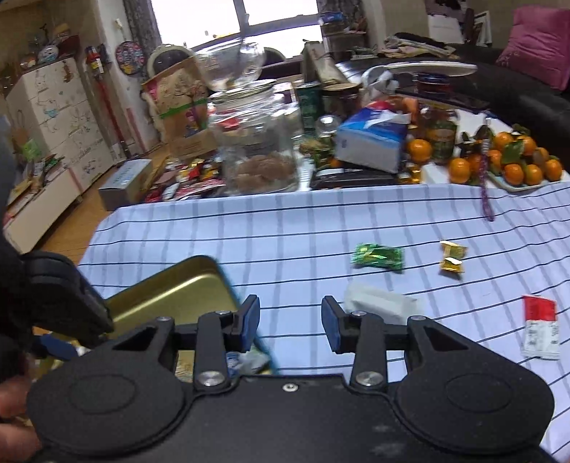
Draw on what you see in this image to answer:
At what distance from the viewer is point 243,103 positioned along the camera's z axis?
35.4 cm

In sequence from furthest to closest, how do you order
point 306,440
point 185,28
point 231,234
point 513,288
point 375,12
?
point 185,28 → point 375,12 → point 231,234 → point 513,288 → point 306,440

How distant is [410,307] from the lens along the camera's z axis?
0.718 ft

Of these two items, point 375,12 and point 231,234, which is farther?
point 375,12

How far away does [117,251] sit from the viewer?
0.35 metres

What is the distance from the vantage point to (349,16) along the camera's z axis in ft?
5.51

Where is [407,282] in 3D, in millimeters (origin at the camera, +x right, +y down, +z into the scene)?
(128, 53, 258)

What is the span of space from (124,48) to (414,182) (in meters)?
2.60

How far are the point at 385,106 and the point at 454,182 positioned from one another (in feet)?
0.77

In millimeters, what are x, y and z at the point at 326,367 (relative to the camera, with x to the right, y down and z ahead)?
(35, 117, 210)

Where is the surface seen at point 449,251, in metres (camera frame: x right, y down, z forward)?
(0.179, 0.021, 0.254)

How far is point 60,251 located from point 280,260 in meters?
1.50

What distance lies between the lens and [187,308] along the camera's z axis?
29.2cm

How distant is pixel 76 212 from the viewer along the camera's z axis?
1.48 meters

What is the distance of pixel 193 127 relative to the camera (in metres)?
0.56

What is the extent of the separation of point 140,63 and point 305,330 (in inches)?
106.54

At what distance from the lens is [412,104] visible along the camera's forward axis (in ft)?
1.68

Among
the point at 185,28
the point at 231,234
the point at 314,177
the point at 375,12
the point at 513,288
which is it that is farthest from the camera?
the point at 185,28

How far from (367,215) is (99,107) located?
2.49 m

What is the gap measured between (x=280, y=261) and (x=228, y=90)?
263mm

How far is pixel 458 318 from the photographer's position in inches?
8.18

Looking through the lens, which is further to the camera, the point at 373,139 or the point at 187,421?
the point at 373,139
